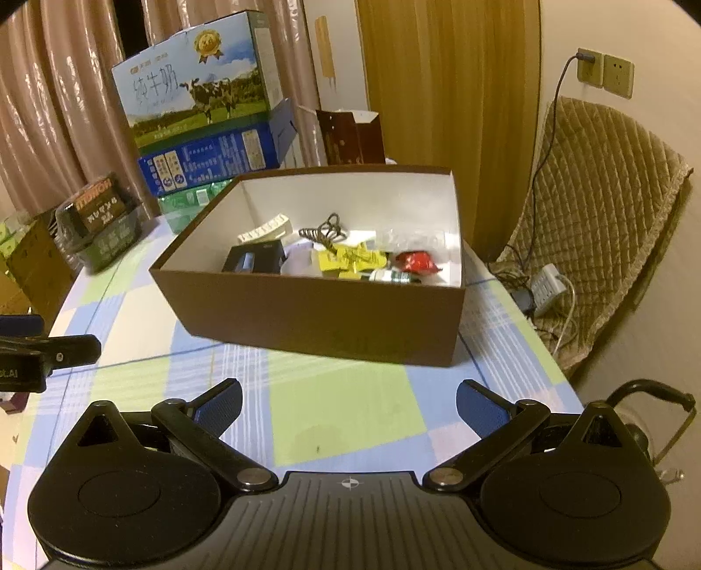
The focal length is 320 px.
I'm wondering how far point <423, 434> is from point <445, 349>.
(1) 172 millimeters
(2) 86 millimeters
2
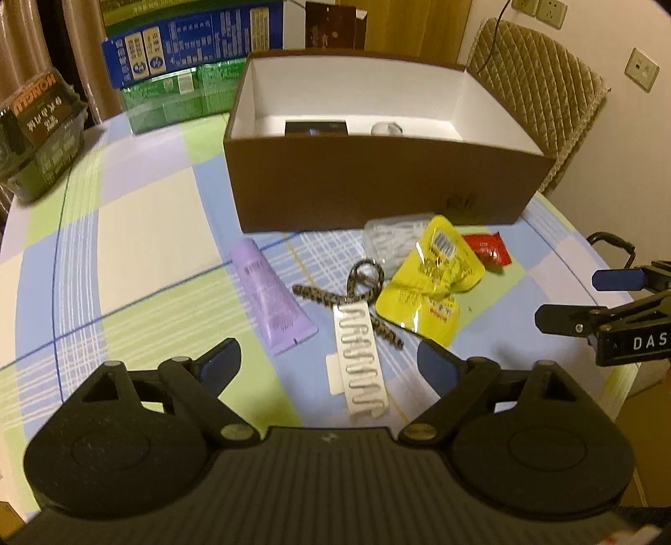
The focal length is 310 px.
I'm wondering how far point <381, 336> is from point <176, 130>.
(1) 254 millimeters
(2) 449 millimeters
2
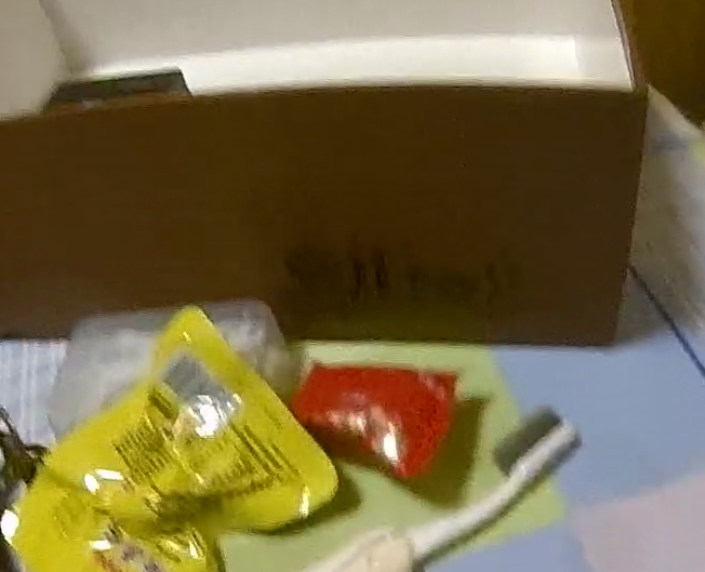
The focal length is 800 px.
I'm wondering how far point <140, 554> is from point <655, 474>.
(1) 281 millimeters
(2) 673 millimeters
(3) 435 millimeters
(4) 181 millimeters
4
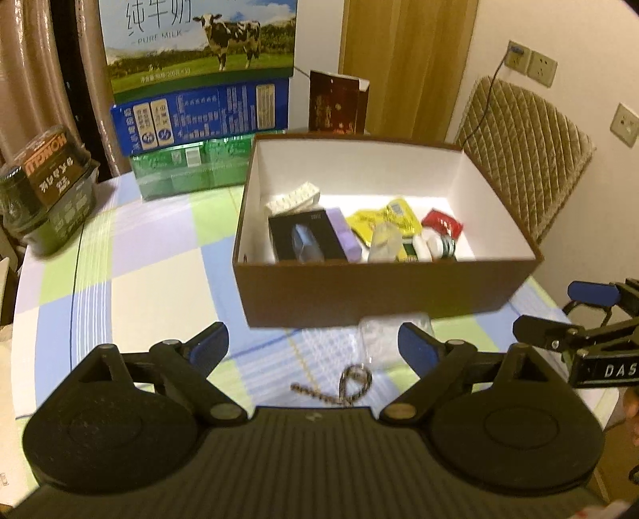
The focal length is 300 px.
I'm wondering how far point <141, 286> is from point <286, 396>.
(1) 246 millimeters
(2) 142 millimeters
1
